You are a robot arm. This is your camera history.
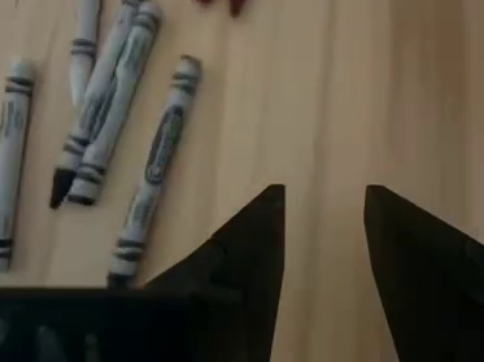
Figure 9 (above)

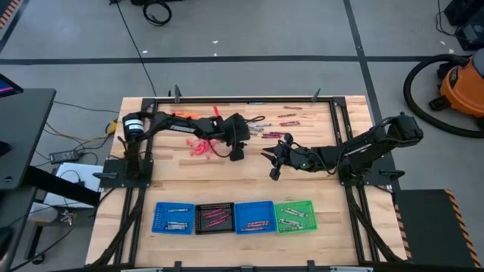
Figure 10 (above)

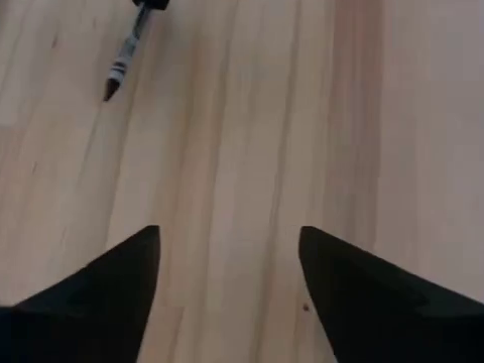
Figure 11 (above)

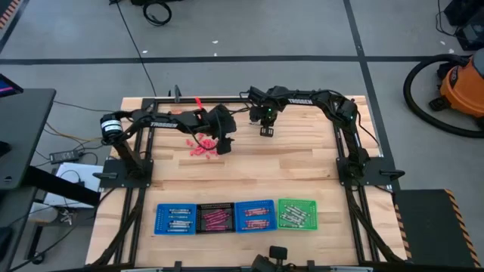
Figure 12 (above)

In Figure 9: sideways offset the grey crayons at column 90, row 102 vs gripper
For the grey crayons at column 90, row 102: 8.4 centimetres to the left.
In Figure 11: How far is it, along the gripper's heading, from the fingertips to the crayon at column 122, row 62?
11.8 centimetres along the approach axis.
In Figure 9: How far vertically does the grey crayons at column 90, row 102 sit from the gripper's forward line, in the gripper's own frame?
Roughly 1.4 centimetres up.
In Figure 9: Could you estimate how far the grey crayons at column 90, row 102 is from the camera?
Around 15.1 centimetres.
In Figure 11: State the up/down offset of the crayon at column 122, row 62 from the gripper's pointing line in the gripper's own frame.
Around 5.8 centimetres up, I think.
